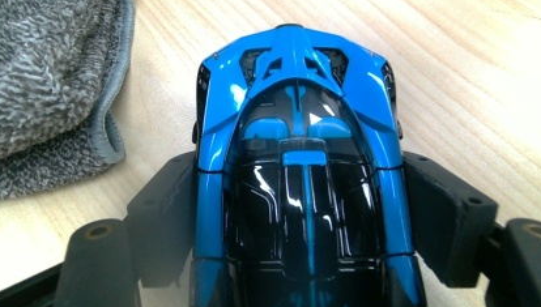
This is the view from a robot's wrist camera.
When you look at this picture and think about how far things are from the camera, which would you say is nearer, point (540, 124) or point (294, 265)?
point (294, 265)
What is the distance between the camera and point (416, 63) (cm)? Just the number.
12.3
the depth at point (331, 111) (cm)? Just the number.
8.2
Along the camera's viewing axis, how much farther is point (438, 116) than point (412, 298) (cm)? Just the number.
4.9
